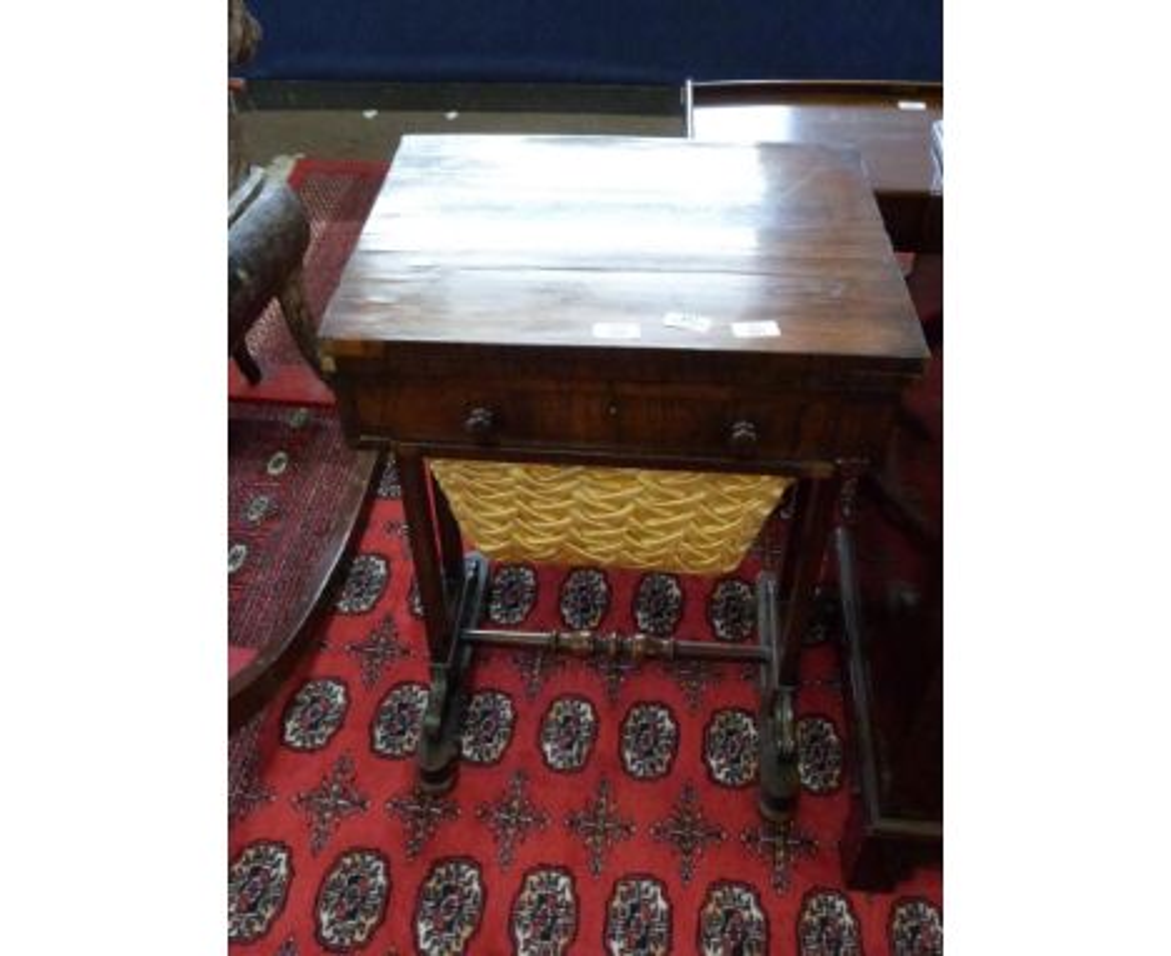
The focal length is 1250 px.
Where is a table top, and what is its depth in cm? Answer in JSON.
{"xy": [626, 251], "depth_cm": 125.6}
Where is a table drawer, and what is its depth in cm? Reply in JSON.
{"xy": [619, 419], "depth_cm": 120.7}
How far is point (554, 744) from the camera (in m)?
1.617
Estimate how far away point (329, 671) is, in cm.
171.1
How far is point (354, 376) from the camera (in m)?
1.200
